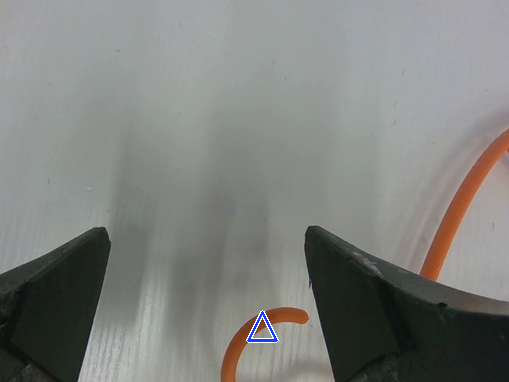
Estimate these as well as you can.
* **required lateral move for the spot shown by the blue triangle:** Right
